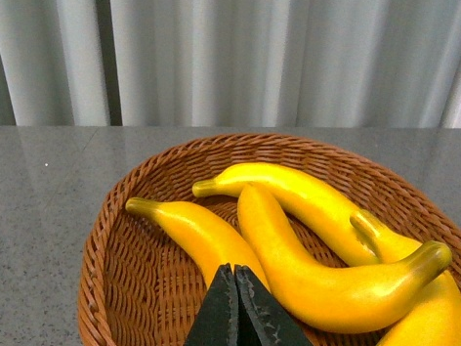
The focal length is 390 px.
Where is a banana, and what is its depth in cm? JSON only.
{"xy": [357, 299], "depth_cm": 22.7}
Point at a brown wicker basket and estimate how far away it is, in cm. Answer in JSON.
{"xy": [143, 288], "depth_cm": 28.1}
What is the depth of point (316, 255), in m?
0.335
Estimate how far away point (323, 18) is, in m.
0.568
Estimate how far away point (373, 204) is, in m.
0.344
